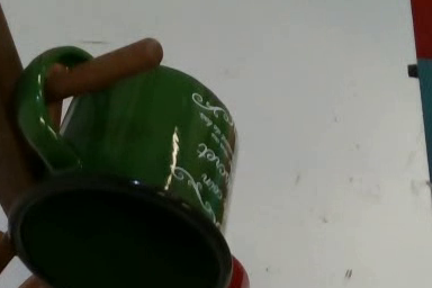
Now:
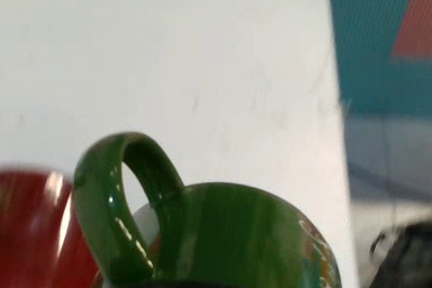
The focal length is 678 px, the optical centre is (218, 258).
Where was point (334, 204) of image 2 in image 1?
[427, 275]
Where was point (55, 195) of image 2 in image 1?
hidden
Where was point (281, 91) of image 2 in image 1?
[376, 170]
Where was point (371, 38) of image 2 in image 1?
out of view
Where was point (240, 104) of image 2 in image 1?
[338, 179]
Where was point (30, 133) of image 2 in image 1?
hidden
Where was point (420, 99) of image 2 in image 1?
out of view
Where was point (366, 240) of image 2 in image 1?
out of view
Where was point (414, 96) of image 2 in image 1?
out of view
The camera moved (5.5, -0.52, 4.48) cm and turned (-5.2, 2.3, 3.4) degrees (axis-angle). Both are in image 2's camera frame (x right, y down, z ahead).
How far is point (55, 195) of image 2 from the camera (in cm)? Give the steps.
In image 1: hidden, so can't triangulate
Depth by eye ~ 34.7 cm
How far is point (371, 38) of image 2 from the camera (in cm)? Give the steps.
In image 1: out of view, so can't triangulate
Depth by eye ~ 101.2 cm
